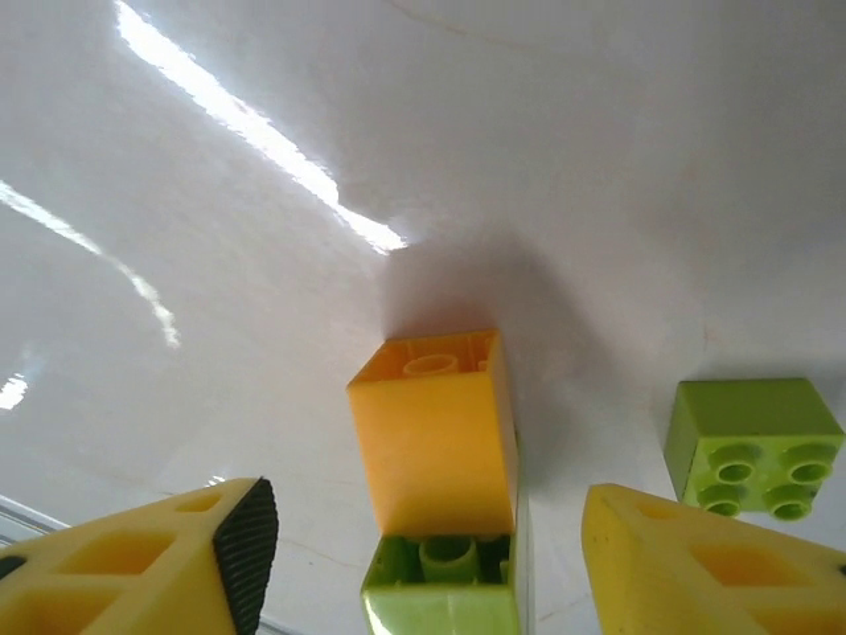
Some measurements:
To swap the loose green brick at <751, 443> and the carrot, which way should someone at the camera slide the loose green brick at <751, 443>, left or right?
left
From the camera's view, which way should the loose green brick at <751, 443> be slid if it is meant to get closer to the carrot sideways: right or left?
left
